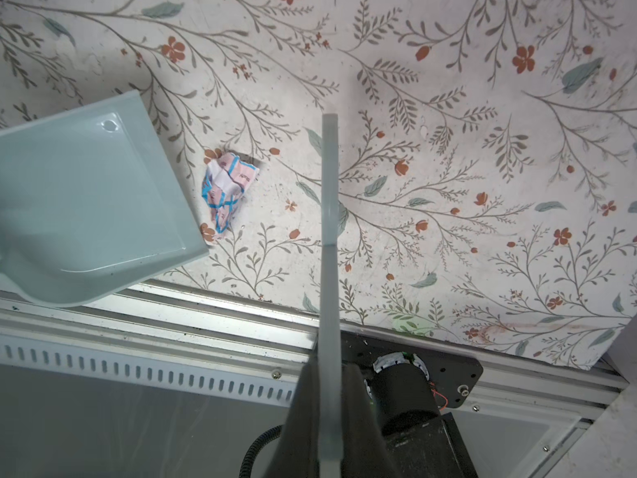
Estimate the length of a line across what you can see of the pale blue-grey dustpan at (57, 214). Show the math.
True span ~ 13.5 cm
Edge pixels: (31, 122), (84, 303)
Apparent span = sqrt((84 - 31)**2 + (303 - 122)**2) = 189 px
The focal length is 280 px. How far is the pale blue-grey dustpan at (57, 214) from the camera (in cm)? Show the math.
Distance from the camera = focal length * true span / apparent span = 280 * 13.5 / 189 = 20.0 cm
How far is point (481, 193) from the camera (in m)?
0.248
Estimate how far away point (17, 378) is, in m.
0.292
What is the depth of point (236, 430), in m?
0.344
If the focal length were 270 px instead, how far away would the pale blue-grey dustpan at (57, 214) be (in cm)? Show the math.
Distance from the camera = focal length * true span / apparent span = 270 * 13.5 / 189 = 19.3 cm
